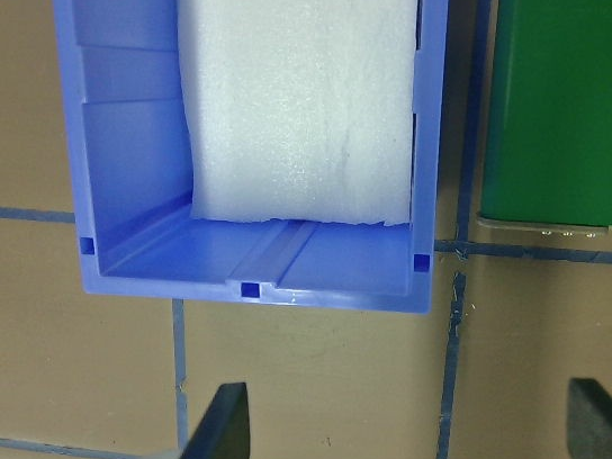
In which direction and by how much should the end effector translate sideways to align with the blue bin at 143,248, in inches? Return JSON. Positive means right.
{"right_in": -6.2}
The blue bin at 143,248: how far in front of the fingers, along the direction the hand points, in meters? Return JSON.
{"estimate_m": 0.183}
